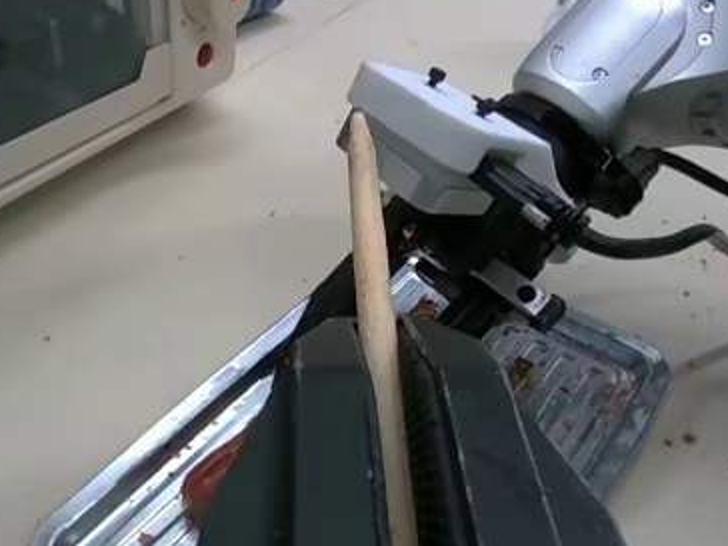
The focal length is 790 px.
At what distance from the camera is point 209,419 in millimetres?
271

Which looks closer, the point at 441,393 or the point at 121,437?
the point at 441,393

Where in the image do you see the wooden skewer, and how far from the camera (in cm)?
[373, 333], 9.6 cm

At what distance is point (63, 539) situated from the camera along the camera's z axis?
22.8cm

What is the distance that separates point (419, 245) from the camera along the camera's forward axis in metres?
0.268

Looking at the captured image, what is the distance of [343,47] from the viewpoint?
1.717 feet

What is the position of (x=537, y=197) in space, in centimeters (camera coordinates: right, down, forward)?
(5.2, -2.3, 24.2)

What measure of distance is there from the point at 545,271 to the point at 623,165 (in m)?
0.078

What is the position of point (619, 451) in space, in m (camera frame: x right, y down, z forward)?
(0.089, 0.063, 0.279)

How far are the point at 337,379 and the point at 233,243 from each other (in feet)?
0.928

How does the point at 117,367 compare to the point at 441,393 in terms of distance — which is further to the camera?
the point at 117,367

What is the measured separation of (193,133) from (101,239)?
0.100 m

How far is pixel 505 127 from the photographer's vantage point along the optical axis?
0.245 m

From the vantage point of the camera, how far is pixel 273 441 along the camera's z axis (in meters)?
0.072

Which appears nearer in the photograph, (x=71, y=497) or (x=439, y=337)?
(x=439, y=337)

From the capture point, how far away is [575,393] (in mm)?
300

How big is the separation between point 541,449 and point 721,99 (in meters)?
0.235

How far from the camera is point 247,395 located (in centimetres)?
28.4
